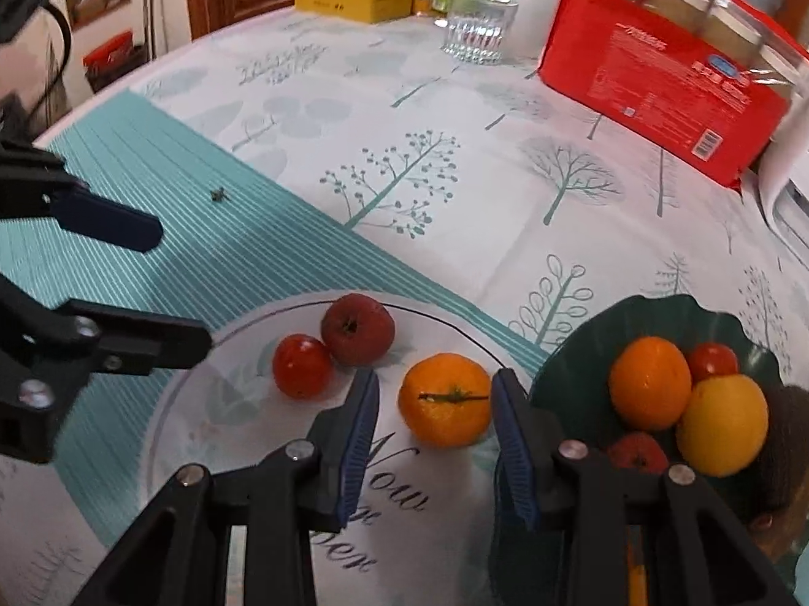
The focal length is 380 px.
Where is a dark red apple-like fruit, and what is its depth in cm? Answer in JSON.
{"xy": [359, 330], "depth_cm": 15.5}
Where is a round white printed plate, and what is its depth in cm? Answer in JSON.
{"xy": [200, 448], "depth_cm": 13.4}
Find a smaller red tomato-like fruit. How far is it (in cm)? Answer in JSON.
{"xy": [303, 366], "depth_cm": 14.6}
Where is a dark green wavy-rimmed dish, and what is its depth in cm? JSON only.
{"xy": [733, 325], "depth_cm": 18.8}
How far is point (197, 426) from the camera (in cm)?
13.9
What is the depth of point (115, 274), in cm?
17.2
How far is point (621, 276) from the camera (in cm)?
23.1
